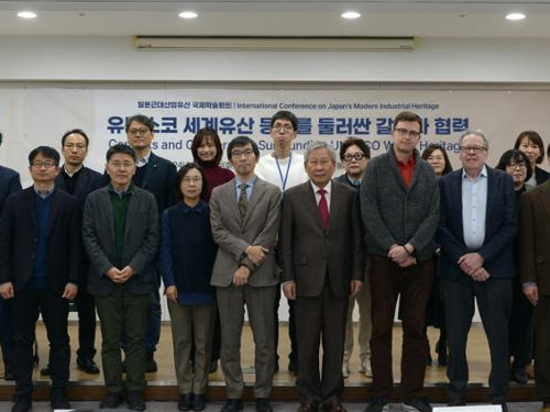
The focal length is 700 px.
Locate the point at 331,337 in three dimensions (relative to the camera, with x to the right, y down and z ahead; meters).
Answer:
(0.33, 0.78, 4.16)

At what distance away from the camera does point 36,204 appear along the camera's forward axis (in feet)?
13.9

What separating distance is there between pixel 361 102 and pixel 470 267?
3031 mm

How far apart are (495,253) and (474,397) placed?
108 cm

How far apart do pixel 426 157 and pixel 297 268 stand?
153 centimetres

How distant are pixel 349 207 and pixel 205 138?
1.08m

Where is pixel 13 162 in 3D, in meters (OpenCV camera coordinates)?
(-2.51, -0.42, 6.76)

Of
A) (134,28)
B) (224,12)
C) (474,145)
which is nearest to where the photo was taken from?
(474,145)

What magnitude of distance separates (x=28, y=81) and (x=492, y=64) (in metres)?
4.41

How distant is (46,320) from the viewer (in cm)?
426

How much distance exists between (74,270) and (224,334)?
3.22 feet

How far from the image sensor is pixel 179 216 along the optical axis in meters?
4.29

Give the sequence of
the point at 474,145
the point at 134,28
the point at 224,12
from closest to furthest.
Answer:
the point at 474,145 → the point at 224,12 → the point at 134,28

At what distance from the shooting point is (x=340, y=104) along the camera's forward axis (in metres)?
6.78

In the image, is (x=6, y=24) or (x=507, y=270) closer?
(x=507, y=270)

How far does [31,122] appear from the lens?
22.1 feet

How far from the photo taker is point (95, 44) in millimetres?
6576

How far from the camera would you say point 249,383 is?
4539 millimetres

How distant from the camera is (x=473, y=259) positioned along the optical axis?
13.3 feet

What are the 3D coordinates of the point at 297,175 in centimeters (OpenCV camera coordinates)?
(15, -20, 469)

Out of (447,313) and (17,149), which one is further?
(17,149)

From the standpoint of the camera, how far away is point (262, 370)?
167 inches

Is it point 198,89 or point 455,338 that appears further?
point 198,89
